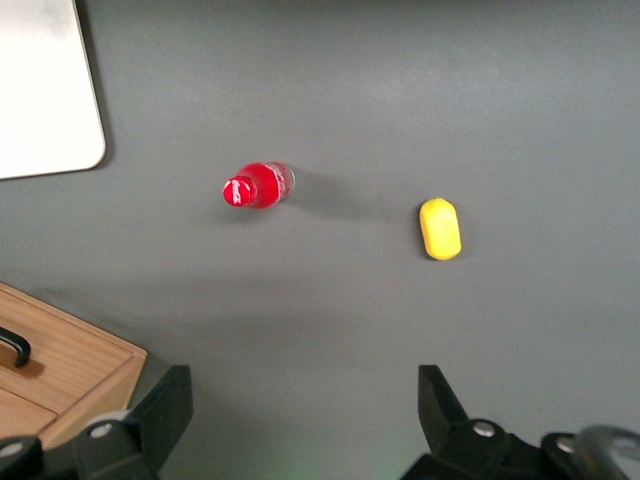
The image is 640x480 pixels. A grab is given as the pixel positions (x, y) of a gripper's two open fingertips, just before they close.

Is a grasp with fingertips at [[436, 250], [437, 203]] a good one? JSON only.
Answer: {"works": false, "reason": "too_narrow"}

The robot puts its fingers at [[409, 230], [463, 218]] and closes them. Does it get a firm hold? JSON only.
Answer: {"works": true}

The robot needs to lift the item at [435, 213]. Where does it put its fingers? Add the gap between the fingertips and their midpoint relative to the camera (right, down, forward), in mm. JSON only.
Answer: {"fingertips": [[413, 232], [460, 222]], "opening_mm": 63, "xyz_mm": [148, -17, 511]}

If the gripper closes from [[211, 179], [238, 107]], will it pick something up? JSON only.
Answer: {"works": false, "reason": "misses"}

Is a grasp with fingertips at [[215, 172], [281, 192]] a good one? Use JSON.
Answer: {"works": true}

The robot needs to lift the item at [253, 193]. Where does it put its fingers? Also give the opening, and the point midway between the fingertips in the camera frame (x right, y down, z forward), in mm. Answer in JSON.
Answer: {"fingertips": [[246, 159], [262, 216]], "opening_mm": 58, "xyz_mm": [-69, -51, 377]}

